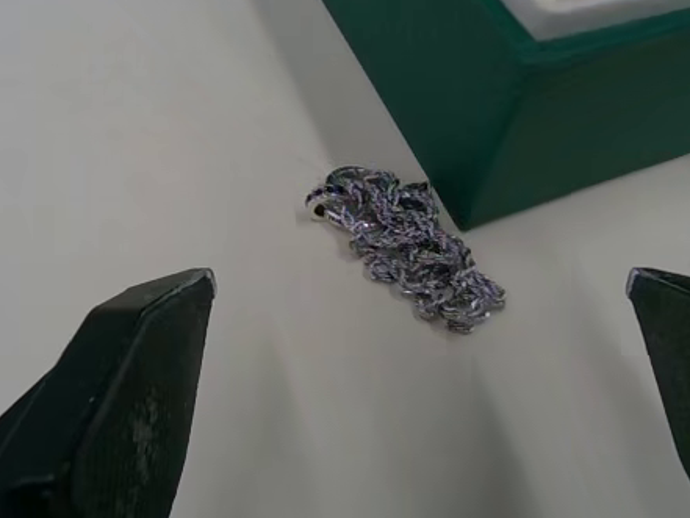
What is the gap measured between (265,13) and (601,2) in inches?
4.55

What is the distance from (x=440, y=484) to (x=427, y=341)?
0.031m

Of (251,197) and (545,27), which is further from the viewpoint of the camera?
(251,197)

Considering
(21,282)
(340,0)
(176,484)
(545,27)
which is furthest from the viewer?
(340,0)

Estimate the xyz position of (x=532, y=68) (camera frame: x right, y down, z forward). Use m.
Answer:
(0.036, -0.036, 0.114)

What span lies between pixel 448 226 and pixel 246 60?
8.1 cm

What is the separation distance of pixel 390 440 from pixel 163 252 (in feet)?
0.223

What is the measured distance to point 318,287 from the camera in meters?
0.146

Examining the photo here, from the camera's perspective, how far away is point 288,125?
0.562 feet

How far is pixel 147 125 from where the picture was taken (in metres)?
0.168

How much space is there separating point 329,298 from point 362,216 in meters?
0.023

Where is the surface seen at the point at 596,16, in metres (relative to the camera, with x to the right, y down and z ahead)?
(0.048, -0.047, 0.114)

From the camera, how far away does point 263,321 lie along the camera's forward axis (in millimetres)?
140

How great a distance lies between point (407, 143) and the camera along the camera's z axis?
0.170 metres

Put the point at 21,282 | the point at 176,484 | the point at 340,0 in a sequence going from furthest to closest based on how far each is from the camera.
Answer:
the point at 340,0 > the point at 21,282 > the point at 176,484

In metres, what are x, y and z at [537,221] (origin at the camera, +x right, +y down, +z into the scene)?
(0.050, -0.010, 0.159)

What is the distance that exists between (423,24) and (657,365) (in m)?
0.090

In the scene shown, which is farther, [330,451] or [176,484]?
[330,451]

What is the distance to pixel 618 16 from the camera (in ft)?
0.379

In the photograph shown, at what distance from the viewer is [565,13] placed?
0.111 meters

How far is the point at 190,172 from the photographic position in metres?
0.161

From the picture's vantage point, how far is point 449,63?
135 millimetres

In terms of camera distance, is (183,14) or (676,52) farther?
(183,14)
